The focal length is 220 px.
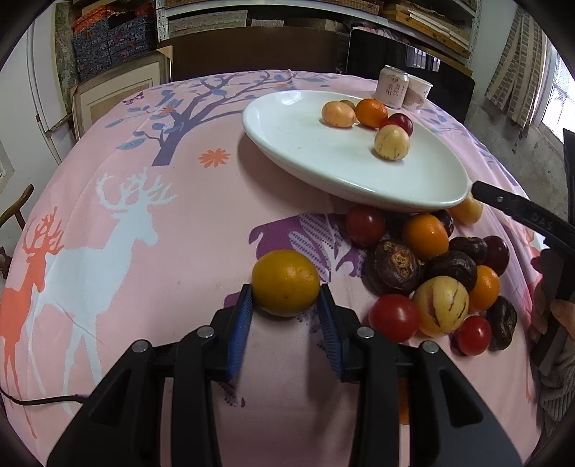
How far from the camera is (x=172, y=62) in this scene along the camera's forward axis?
0.708 meters

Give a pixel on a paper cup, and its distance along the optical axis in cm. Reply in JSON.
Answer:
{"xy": [417, 92], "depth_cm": 34.2}

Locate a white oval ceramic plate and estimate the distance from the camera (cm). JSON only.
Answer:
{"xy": [306, 143], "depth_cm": 21.8}

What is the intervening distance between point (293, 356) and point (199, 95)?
426 millimetres

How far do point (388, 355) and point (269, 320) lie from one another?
76mm

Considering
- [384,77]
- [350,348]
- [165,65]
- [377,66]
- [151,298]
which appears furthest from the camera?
[377,66]

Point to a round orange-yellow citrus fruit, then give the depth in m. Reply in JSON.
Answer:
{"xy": [285, 282], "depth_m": 0.104}

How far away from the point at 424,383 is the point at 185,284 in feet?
0.450

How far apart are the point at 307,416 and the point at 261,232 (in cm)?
12.5

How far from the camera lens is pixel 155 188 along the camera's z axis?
0.591ft

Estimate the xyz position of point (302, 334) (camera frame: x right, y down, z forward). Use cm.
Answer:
(1.1, 5.7, 11.9)

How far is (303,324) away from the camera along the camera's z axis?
123 mm

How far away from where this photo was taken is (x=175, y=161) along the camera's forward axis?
205 millimetres

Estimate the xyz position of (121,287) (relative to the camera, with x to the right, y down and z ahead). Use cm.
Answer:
(-11.3, 3.5, 12.0)

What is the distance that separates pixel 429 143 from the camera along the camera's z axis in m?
0.234

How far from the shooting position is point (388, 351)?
0.064 m

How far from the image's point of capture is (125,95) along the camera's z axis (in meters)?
0.717

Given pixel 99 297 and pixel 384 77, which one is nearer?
pixel 99 297

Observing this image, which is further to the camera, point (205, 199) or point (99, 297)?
point (205, 199)

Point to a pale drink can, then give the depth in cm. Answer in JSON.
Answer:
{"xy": [392, 91], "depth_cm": 34.2}

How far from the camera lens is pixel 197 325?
11.6 cm
